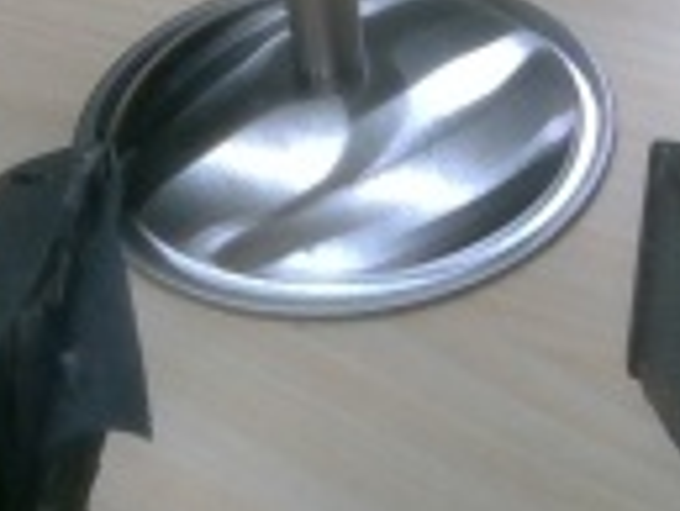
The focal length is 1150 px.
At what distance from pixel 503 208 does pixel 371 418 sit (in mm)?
64

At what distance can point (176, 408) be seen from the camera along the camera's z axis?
25.4 centimetres

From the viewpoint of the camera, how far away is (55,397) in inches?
3.14

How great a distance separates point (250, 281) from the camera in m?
0.27

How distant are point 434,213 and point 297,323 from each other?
4.3 centimetres

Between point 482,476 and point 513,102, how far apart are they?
0.11 m

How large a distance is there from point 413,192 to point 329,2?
51 millimetres

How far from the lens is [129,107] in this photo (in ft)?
1.05

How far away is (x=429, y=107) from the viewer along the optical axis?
303 millimetres

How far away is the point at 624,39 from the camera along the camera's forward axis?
1.092 feet

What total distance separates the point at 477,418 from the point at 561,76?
10.9 cm

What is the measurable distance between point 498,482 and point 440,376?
2.8 centimetres

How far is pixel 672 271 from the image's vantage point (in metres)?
0.10

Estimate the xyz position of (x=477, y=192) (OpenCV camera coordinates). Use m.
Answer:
(0.033, -0.016, 0.282)

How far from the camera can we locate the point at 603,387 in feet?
0.81

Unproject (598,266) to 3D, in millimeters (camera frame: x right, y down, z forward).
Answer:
(60, 2, 272)

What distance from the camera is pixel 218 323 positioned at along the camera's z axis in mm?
269

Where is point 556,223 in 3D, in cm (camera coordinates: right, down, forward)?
(5.1, -0.8, 27.6)
